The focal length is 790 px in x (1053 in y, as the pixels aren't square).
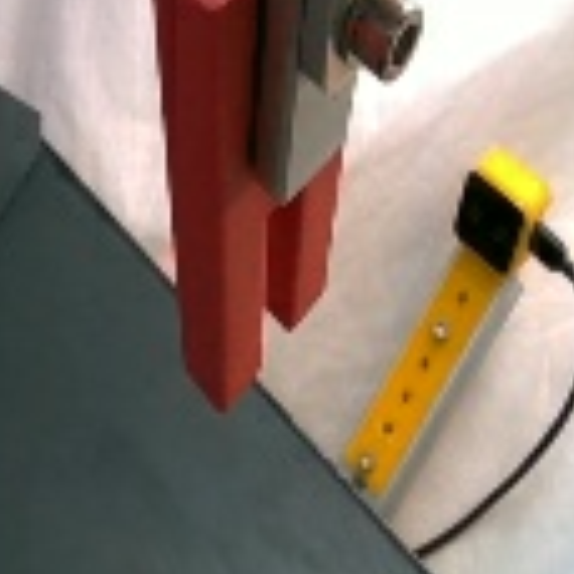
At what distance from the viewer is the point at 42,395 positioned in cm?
47.5

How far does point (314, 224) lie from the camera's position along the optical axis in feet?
0.556

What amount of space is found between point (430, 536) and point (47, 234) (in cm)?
30.9

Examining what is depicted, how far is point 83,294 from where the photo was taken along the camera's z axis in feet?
1.717

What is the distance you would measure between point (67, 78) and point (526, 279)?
0.416 meters

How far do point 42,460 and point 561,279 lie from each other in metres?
0.349

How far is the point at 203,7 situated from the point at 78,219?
475 mm

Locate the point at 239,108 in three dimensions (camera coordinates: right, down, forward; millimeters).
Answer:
(-8, -21, 122)

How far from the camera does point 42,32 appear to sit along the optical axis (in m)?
0.740

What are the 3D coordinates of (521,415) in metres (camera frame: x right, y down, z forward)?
(0.153, 0.063, 0.541)

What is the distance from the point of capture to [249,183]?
13.7 cm

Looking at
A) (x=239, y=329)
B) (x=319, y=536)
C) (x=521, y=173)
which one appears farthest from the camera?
(x=521, y=173)

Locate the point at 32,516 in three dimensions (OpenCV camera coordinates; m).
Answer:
(-0.142, 0.096, 0.430)

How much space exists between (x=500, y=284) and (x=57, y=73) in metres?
0.429

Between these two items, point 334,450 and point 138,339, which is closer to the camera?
point 138,339

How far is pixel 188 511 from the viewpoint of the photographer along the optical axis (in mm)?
445

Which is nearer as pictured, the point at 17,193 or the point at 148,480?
the point at 148,480

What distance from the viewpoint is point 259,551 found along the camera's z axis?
43.9 centimetres

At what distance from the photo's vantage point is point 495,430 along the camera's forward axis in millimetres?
545

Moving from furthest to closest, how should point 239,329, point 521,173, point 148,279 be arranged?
point 148,279
point 521,173
point 239,329

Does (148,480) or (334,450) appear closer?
(148,480)

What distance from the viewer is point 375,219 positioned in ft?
1.854

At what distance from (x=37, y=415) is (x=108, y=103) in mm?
278
